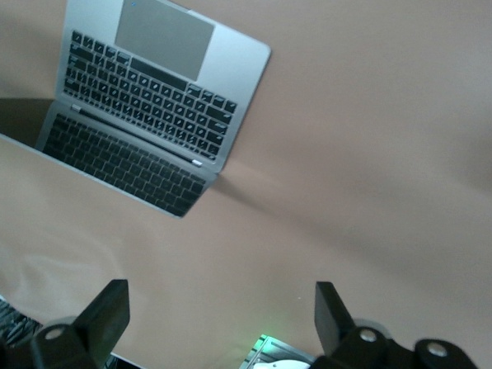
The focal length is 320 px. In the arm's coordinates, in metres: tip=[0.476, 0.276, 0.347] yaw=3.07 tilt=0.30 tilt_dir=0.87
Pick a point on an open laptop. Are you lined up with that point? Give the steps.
Open laptop: at (145, 97)
Where the gripper would land: (277, 131)
Gap right in the picture: about -0.205 m
Gap up in the picture: about 0.049 m
Picture right, in the arm's axes = (cos(yaw), sin(yaw)) = (cos(3.07), sin(3.07)) = (-0.997, 0.072)
Picture up, in the arm's axes = (-sin(yaw), cos(yaw)) = (-0.072, -0.997)
Move = gap right * picture right + gap up * picture up = -0.205 * (-0.997, 0.072) + 0.049 * (-0.072, -0.997) = (0.201, -0.064) m
Goal = tip + move = (0.476, 0.276) + (0.201, -0.064) = (0.677, 0.212) m
Length of the move = sqrt(0.201^2 + (-0.064)^2) = 0.211 m
Lined up (within 0.02 m)? 0.211 >= 0.02, so no
